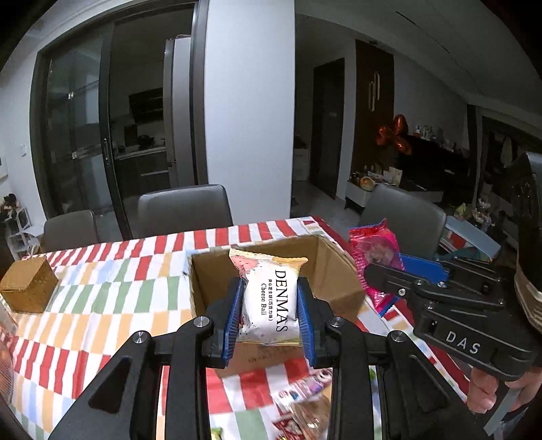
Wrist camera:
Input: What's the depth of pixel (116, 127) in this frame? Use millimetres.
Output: about 2478 millimetres
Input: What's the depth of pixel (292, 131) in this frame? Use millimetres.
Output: about 1314 millimetres
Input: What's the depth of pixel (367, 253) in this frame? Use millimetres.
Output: about 140 millimetres
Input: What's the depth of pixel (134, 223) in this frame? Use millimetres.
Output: about 2248 millimetres
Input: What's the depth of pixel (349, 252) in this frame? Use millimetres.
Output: about 565 millimetres
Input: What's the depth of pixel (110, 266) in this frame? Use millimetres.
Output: about 480 millimetres
